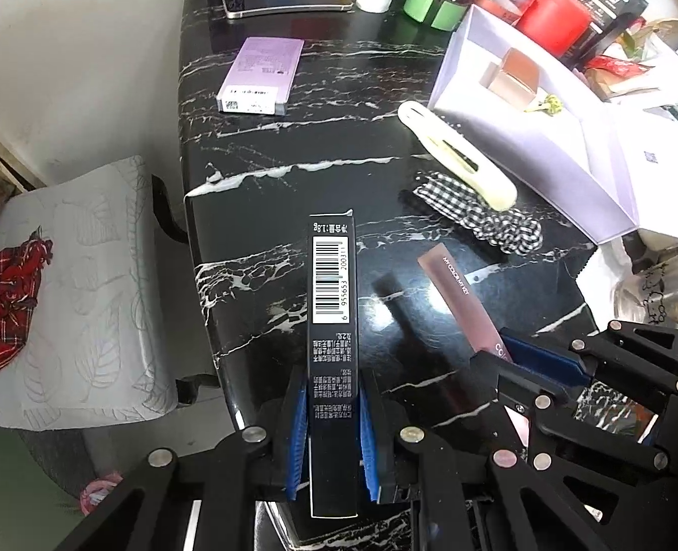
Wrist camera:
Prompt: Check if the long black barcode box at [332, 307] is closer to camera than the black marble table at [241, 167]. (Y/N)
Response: Y

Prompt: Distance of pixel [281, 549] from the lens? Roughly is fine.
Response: 15 centimeters

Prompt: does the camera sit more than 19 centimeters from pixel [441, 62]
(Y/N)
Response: Y

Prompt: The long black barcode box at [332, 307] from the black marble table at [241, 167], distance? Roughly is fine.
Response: 12 centimeters

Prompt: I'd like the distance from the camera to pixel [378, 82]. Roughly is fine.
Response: 23 centimeters

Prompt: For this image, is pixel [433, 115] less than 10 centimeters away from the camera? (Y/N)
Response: N

